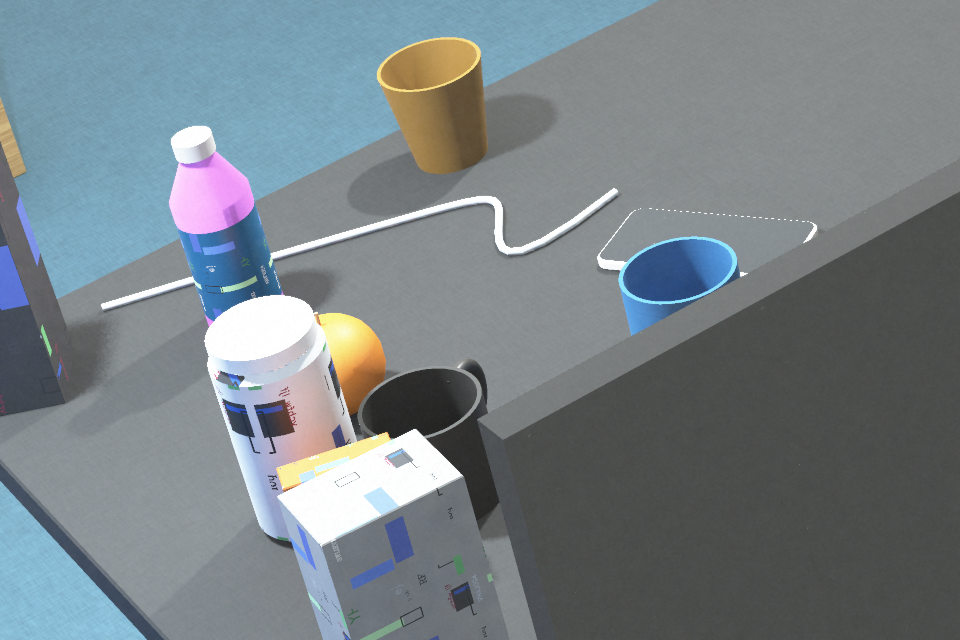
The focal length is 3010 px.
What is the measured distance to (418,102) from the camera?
7.549 ft

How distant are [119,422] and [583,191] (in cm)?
39.7

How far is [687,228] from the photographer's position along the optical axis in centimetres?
218.4

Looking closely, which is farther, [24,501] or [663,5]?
[663,5]

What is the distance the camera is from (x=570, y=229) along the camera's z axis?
2.233m

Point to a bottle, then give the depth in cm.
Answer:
(219, 226), 215.8 cm

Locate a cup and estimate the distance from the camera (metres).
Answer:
(438, 102), 2.300 metres

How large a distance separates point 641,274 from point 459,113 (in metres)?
0.335

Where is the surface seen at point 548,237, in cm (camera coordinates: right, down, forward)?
(5.1, -6.1, 222.3)

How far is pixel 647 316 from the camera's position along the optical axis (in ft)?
6.493

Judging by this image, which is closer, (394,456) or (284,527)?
(394,456)

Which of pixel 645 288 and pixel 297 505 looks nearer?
pixel 297 505

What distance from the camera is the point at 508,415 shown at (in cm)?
117.3

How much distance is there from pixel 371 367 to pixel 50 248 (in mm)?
2362

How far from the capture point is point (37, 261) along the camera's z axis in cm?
218.9

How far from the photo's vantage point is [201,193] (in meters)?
2.150

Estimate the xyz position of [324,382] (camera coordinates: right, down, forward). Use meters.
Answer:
(-0.100, 0.040, 1.928)

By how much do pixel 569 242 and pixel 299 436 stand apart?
368mm

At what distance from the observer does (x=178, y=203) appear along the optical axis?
7.087 feet
